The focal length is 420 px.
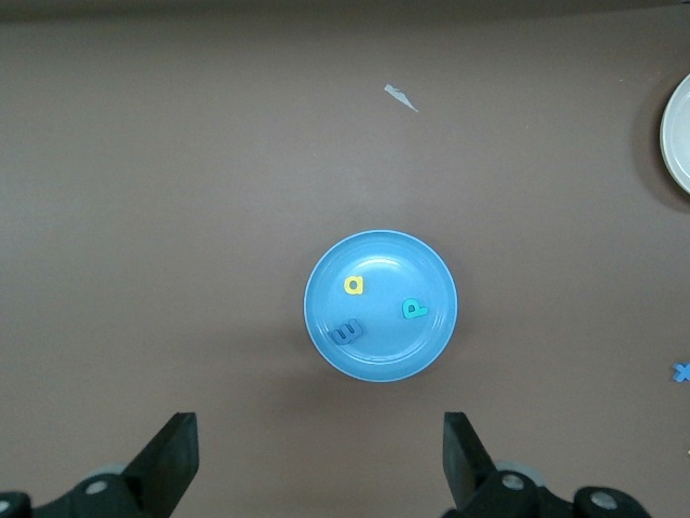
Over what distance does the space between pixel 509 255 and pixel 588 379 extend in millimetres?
204

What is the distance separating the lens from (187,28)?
21.30 inches

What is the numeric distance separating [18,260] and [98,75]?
26.9cm

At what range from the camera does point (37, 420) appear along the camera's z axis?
1.856 ft

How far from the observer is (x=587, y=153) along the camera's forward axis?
1.809ft

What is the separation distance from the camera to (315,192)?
21.80 inches

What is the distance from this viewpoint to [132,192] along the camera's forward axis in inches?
21.71

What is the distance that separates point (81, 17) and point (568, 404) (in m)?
0.828

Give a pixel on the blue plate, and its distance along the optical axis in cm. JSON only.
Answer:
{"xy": [377, 254], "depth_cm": 55.2}

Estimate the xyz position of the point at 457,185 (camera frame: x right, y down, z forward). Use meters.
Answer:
(0.145, -0.104, 0.554)

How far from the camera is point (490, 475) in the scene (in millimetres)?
112

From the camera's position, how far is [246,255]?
557 mm

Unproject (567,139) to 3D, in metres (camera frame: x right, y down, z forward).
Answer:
(0.291, -0.164, 0.550)

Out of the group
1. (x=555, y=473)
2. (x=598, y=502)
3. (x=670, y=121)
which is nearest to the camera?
(x=598, y=502)

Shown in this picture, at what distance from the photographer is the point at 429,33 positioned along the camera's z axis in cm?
54.3

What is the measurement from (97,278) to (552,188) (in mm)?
621

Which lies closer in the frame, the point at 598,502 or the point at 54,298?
the point at 598,502

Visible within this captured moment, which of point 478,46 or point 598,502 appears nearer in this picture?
point 598,502
